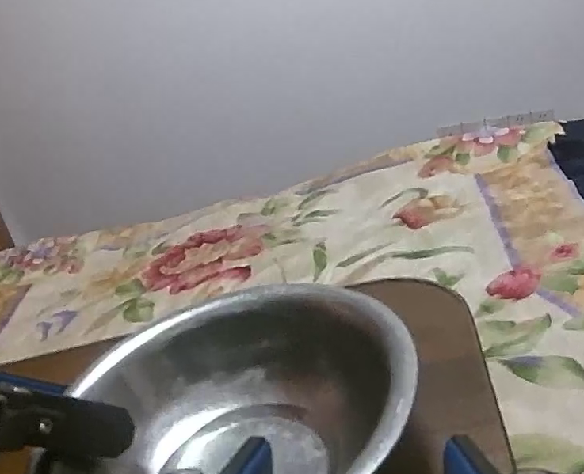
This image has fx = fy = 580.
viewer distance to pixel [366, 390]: 0.16 m
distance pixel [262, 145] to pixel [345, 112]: 0.31 m
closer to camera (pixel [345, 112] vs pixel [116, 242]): Pixel [116, 242]
